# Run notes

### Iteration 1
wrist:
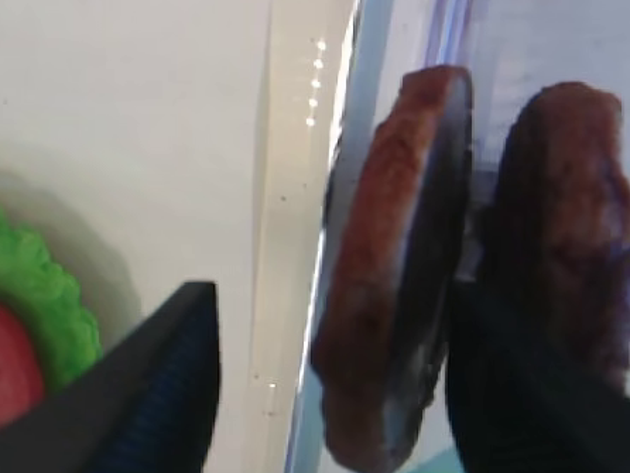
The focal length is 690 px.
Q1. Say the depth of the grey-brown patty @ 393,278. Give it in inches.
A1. 4.7in

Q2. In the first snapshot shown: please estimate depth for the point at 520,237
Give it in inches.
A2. 5.7in

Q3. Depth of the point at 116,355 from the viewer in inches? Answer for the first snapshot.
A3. 3.7in


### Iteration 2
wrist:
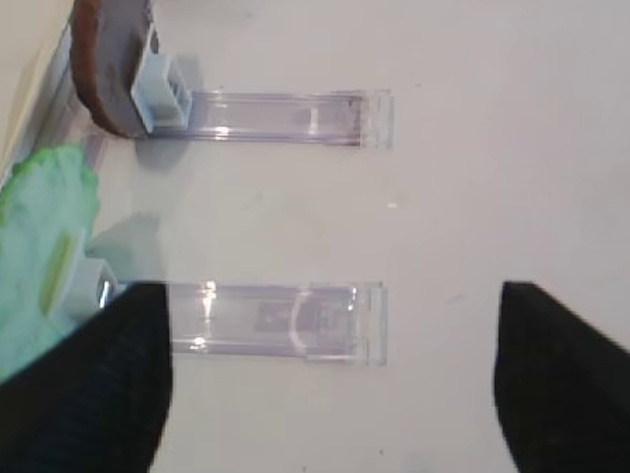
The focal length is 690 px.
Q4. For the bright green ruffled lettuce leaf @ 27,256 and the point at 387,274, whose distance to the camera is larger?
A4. the point at 387,274

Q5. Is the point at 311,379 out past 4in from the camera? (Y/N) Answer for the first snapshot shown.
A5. Y

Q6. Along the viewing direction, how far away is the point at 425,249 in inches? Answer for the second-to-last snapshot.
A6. 5.5in

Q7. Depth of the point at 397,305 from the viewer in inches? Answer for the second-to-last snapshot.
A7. 4.8in

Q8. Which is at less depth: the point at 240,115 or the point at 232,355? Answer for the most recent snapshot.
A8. the point at 232,355

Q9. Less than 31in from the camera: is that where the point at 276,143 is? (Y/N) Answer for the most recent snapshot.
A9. Y

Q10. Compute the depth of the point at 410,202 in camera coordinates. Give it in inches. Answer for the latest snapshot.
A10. 14.5in

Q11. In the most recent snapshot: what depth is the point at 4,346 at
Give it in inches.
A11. 10.5in

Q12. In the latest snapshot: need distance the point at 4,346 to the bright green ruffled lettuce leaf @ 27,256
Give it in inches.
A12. 1.4in

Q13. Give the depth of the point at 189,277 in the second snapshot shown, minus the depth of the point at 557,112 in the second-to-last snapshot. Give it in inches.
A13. 8.4in

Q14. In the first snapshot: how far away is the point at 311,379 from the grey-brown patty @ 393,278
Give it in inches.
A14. 4.7in

